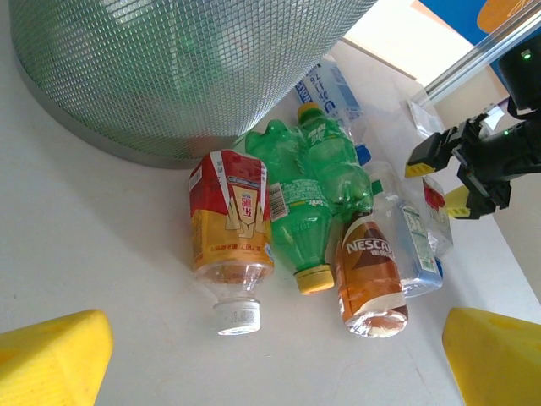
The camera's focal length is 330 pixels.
**Question:** Depth comparison between the spot at (454,76) and the spot at (237,104): which is farther?
**Answer:** the spot at (454,76)

**Question:** Depth comparison between the spot at (77,244) and the spot at (343,135): which is farther?
**Answer:** the spot at (343,135)

**Question:** Depth comparison between the spot at (327,154) and the spot at (15,136): which is farther?
**Answer:** the spot at (327,154)

